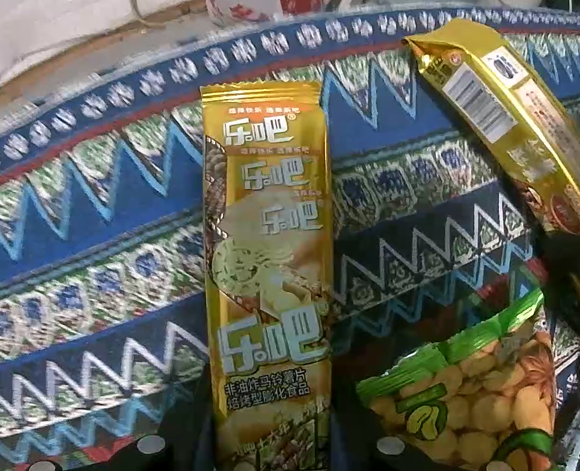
[request] What depth would a depth sensor at the camera report for point column 171, row 282? No need to be exact.
[reply] 5 inches
[request] Distance, point column 392, row 31 to point column 171, row 282? No need to be exact.
[reply] 6 inches
[request] So how far away from us is point column 195, row 124 in this picture? No need to be exact.
[reply] 6 inches
